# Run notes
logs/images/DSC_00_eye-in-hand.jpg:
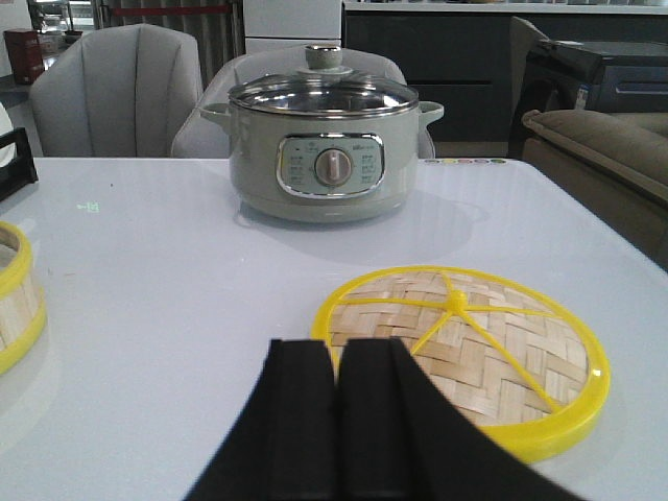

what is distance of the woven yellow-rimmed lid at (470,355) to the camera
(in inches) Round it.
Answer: Roughly 14 inches from the viewpoint.
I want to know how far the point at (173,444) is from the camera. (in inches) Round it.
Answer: It's about 13 inches away.
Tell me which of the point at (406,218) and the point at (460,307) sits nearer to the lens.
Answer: The point at (460,307) is closer to the camera.
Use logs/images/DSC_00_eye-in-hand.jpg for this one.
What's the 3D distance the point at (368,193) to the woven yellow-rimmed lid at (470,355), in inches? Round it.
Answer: Straight line: 11 inches.
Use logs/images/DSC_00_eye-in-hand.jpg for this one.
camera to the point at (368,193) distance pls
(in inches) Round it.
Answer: The depth is 23 inches.
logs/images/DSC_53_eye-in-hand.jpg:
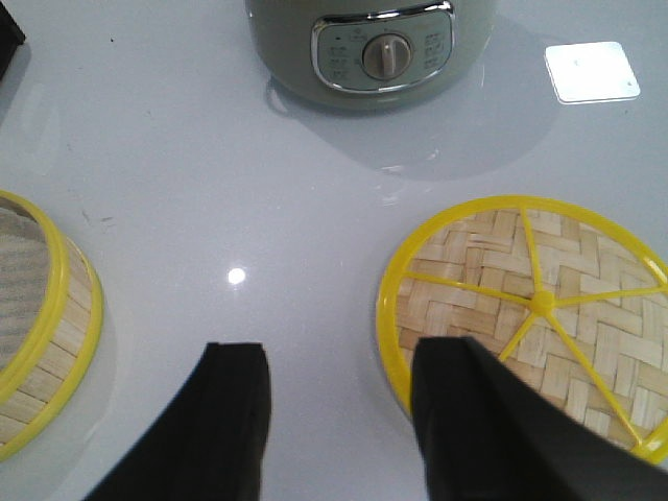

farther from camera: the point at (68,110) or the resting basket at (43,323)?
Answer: The point at (68,110) sits farther back.
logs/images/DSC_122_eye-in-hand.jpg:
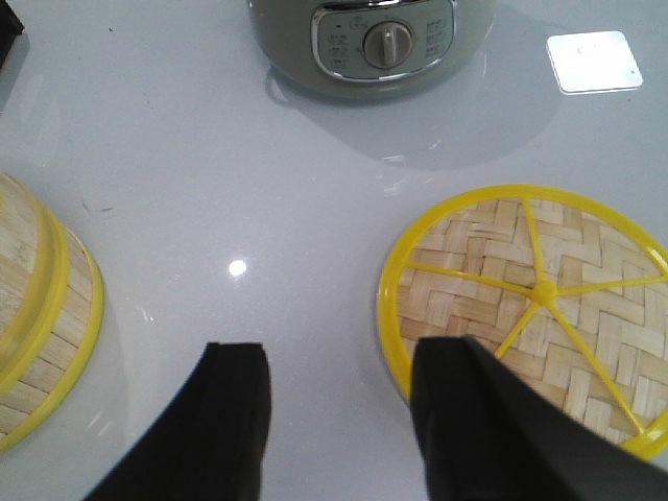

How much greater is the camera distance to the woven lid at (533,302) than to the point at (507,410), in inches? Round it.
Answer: Looks like 11 inches.
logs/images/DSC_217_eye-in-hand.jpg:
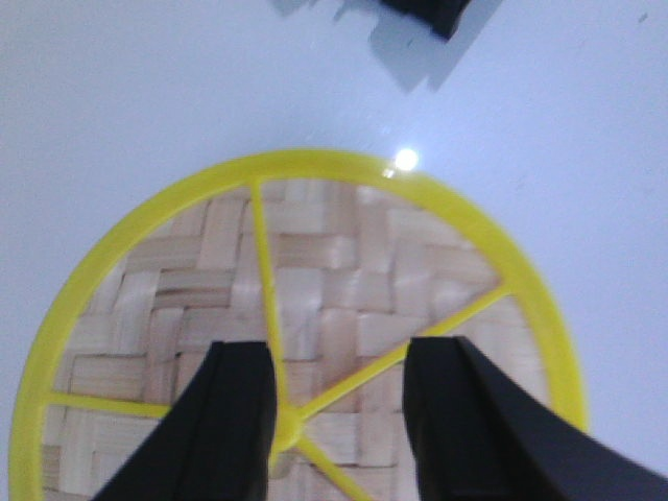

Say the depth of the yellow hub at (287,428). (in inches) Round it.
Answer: Roughly 7 inches.
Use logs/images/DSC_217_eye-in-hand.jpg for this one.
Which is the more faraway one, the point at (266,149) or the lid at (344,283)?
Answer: Farther: the point at (266,149)
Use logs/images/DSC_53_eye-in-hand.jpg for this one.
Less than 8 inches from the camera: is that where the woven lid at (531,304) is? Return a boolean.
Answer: false
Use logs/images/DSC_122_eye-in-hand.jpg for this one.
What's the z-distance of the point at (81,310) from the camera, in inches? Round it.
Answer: I'd estimate 15 inches.
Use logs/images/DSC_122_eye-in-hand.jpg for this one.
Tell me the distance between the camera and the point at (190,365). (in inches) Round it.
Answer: The depth is 15 inches.
